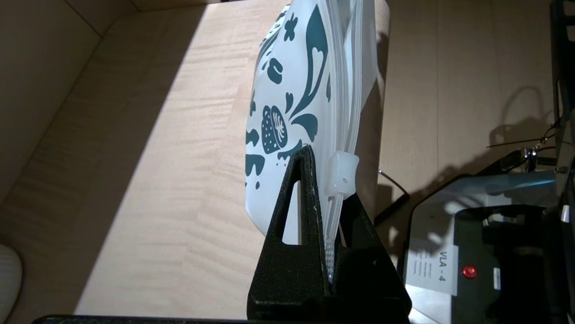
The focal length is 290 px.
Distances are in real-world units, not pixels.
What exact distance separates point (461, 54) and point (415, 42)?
18.0cm

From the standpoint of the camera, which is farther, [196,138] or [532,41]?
[532,41]

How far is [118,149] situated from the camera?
29.0 cm

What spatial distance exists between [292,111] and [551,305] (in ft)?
1.60

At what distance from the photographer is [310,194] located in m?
0.10

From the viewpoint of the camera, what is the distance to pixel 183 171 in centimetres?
25.7

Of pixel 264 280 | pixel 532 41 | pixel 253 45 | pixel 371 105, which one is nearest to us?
pixel 264 280

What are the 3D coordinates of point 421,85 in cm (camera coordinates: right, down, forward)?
(51.2, -31.0, 110.9)

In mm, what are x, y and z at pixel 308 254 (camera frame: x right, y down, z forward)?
(5, 23, 76)

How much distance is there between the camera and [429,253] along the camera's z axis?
635 millimetres

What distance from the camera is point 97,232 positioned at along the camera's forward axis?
0.25 meters

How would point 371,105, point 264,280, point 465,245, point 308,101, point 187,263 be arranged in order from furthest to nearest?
point 465,245 → point 371,105 → point 187,263 → point 308,101 → point 264,280

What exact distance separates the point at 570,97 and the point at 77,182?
0.59 meters

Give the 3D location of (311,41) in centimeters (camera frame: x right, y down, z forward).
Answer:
(1.0, -5.5, 12.7)

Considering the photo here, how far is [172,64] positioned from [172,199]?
0.16m

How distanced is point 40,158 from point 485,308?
2.536ft

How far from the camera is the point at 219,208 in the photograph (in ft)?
0.76

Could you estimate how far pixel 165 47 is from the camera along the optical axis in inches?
13.40

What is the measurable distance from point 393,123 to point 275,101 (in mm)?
1005

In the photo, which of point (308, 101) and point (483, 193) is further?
point (483, 193)

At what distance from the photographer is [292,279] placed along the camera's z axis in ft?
0.23

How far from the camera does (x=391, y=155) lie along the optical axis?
1.02m

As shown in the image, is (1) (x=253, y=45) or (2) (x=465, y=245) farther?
(2) (x=465, y=245)
